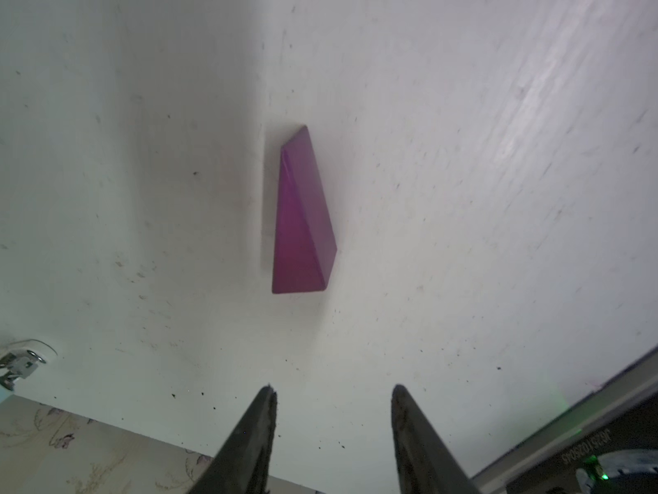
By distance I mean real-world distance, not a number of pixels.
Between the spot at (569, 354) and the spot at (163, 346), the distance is 28 centimeters.
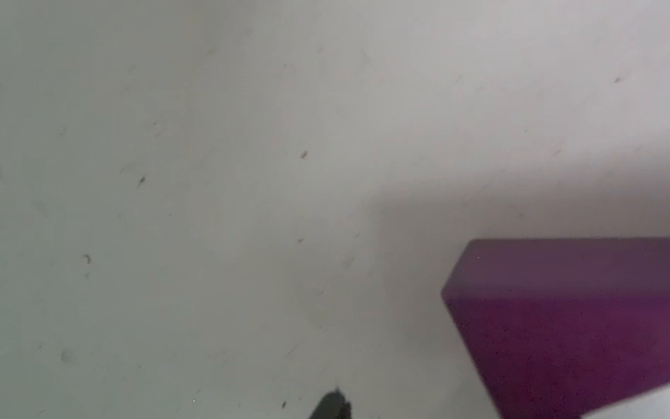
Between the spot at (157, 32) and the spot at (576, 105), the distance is 10 centimeters.
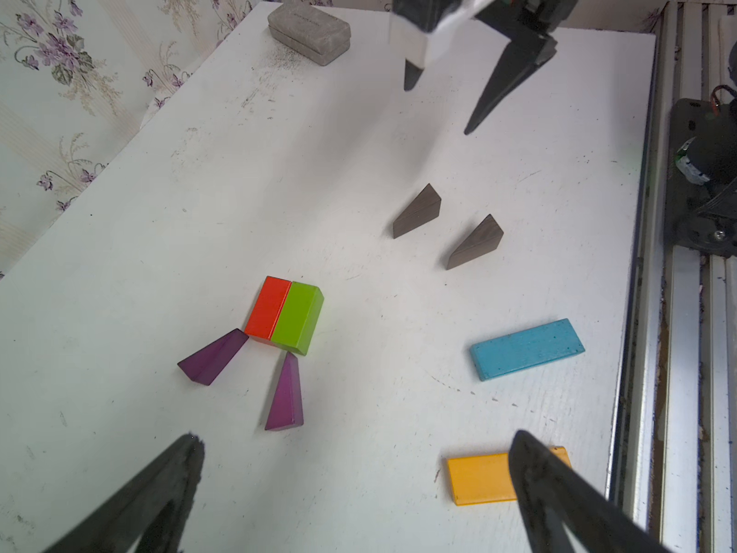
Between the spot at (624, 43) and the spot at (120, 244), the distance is 75 centimeters.
